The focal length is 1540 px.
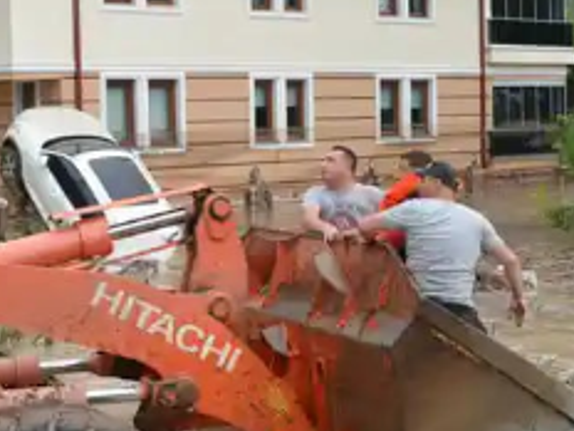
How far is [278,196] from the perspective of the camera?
31251mm

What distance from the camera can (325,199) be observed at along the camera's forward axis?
9515 millimetres

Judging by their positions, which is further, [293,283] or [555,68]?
[555,68]

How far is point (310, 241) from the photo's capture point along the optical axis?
8.57 meters

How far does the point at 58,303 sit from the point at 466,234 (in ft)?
7.89

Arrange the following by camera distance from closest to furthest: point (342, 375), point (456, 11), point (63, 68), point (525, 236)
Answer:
point (342, 375) → point (525, 236) → point (63, 68) → point (456, 11)

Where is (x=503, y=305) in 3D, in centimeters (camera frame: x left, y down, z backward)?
(-210, 88, -1491)

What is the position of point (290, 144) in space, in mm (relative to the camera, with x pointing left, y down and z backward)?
(-80, -1470, -32212)

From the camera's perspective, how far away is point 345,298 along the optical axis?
8.20m

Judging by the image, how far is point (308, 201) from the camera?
9470mm

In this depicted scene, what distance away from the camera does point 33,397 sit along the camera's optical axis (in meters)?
7.49

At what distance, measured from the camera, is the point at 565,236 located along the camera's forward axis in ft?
73.7

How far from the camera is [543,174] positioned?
37148mm

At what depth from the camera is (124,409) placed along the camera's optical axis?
8.89m

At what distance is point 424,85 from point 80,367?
90.3ft

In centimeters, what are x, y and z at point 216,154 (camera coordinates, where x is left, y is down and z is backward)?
(140, -121, -3077)

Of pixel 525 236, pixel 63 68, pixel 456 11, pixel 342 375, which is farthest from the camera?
pixel 456 11

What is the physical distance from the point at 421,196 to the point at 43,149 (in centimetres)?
1134

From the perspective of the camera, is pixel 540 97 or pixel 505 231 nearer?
pixel 505 231

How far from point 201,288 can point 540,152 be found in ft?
101

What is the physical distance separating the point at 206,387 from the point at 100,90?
21.3 metres

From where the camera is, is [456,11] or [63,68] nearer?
[63,68]

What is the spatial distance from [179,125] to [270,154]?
2.48m
